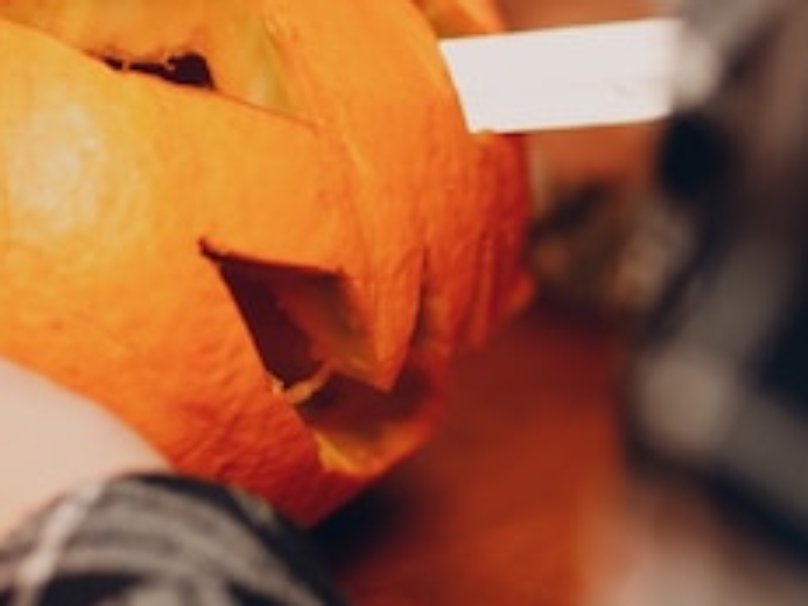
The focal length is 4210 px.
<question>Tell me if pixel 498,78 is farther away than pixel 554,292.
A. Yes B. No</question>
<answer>B</answer>
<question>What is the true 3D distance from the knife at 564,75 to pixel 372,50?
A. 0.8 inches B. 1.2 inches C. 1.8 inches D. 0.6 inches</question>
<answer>C</answer>
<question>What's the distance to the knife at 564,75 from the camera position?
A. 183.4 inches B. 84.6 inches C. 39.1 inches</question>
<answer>C</answer>
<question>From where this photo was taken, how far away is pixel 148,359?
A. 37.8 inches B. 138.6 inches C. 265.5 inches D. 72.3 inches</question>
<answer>A</answer>
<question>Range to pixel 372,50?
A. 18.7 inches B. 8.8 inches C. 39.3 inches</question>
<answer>C</answer>
